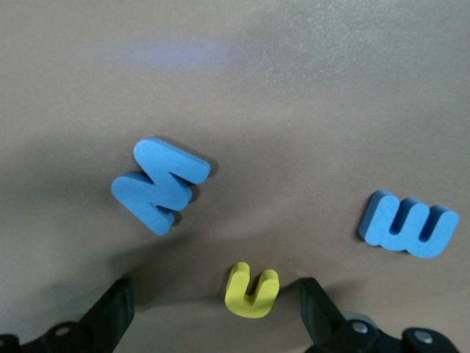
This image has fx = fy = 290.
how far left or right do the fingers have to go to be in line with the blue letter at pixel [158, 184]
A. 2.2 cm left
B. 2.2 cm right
A.
